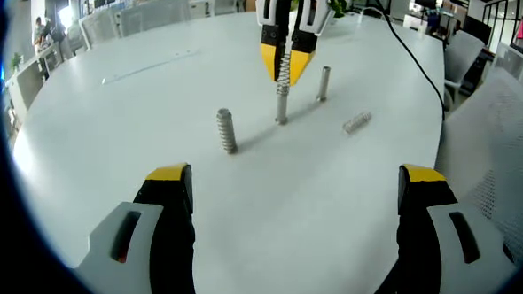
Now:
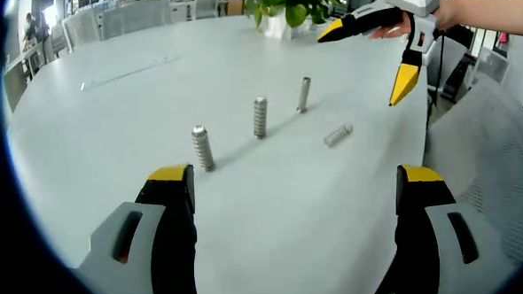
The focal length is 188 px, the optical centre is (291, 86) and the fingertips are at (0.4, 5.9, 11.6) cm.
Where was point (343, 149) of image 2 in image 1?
[361, 137]
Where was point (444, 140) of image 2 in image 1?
[459, 132]
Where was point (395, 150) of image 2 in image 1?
[412, 138]
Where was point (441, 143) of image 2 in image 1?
[455, 135]
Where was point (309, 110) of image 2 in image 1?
[329, 98]
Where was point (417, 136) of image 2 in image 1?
[433, 127]
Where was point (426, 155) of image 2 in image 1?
[441, 146]
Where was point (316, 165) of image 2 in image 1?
[334, 150]
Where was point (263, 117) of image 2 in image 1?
[284, 104]
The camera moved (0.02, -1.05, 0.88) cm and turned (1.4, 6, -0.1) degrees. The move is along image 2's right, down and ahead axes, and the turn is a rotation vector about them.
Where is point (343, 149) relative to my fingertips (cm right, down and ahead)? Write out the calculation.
Same point in image 1: (361, 137)
Lens distortion: small
With the camera's turn undone = (361, 137) rotated by (-1.4, -6, 0.1) degrees = (340, 140)
Shift in y = 140 - 149 = -9 px, too small to triangulate
Depth ~ 23.2 cm
Right of the camera ~ 6.9 cm
Down from the camera ~ 8.4 cm
Offset = (right, down, depth) - fingertips = (6.9, 8.4, 23.2) - (0.4, 5.9, 11.6) = (6.5, 2.5, 11.6) cm
If I closed now, would that point be between the fingertips? no
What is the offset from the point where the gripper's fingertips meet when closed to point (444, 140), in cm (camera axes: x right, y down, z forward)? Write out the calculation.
Same point in image 1: (459, 132)
Lens distortion: too large to triangulate
Depth ~ 22.0 cm
Right of the camera ~ 24.8 cm
Down from the camera ~ 8.7 cm
Offset = (right, down, depth) - fingertips = (24.8, 8.7, 22.0) - (0.4, 5.9, 11.6) = (24.4, 2.8, 10.4) cm
If I closed now, would that point be between the fingertips? no
